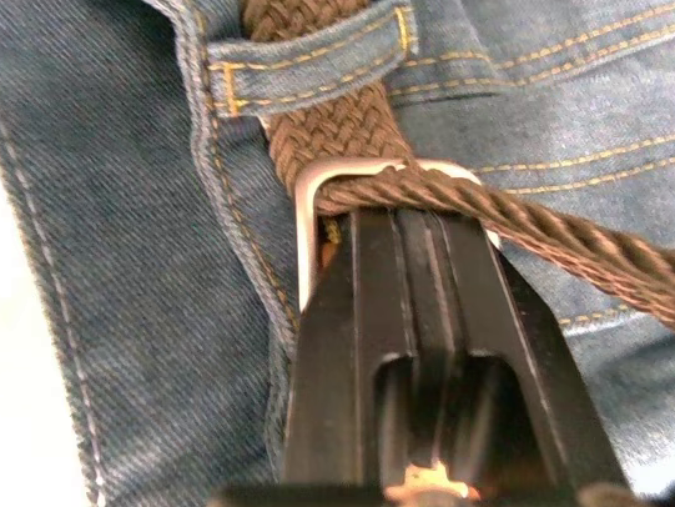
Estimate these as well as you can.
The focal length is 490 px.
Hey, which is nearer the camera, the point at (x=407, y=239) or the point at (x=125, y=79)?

point at (x=407, y=239)

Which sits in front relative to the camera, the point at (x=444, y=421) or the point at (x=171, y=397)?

point at (x=444, y=421)

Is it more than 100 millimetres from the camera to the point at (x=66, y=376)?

No.

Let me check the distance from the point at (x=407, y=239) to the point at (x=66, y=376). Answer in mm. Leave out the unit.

59

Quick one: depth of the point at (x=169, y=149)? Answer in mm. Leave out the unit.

97

